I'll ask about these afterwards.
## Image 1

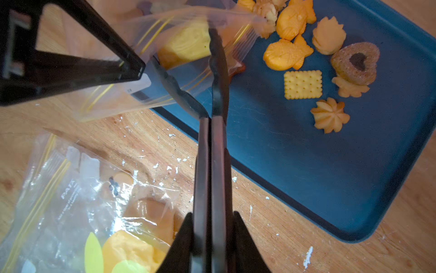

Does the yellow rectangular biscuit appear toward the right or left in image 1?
right
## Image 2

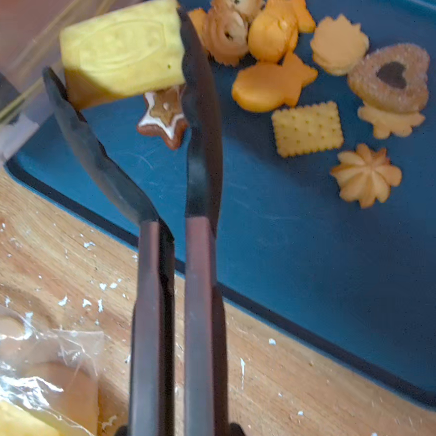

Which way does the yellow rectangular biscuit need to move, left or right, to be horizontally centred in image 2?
right
